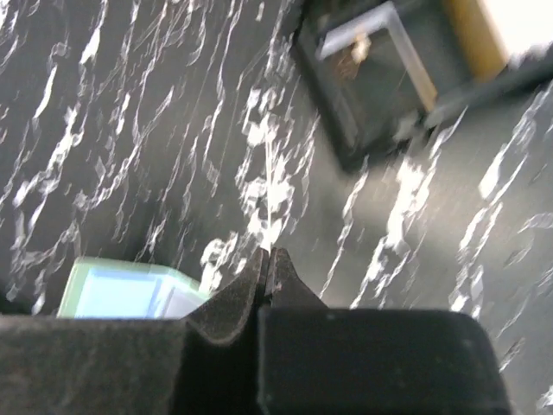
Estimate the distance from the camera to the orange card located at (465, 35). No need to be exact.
~10 inches.
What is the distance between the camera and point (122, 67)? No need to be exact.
~14 inches.
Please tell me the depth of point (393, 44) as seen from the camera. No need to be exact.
~11 inches.
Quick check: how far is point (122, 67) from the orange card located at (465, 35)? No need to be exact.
~11 inches.
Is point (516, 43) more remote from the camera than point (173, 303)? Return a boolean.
False
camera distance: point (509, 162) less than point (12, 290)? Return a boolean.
True
